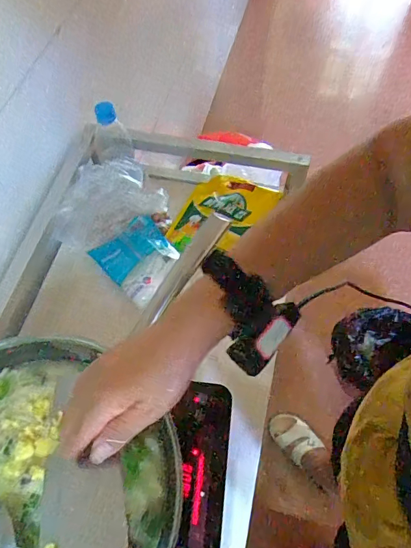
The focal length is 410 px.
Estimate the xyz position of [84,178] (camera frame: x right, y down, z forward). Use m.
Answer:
(-0.194, -0.153, 0.659)

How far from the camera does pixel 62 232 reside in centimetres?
66.9

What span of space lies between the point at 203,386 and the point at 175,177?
40.1 centimetres

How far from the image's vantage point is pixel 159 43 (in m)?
0.579

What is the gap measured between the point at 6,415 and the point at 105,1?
52.7 centimetres

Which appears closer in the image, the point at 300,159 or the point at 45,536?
the point at 45,536

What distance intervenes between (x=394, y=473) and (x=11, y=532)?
36.4cm

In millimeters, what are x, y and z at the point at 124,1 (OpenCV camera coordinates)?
(-102, -344, 520)

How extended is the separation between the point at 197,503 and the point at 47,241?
1.465ft

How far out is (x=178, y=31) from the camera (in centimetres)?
54.5

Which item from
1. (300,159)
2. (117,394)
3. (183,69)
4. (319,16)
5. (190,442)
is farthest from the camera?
(300,159)

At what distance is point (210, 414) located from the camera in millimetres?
534

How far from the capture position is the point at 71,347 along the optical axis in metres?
0.491

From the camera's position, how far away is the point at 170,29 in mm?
547

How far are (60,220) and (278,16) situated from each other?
0.426 m

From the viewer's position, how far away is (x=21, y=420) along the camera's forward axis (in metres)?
0.476

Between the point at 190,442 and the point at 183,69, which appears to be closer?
the point at 190,442

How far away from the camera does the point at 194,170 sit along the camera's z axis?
0.750 m

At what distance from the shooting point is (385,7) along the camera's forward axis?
44.3cm

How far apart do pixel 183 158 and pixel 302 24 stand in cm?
31.0

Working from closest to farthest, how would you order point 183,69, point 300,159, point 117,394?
point 117,394, point 183,69, point 300,159

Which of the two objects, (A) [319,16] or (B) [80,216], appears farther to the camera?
(B) [80,216]

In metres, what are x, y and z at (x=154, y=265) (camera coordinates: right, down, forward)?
(-0.083, -0.013, 0.665)
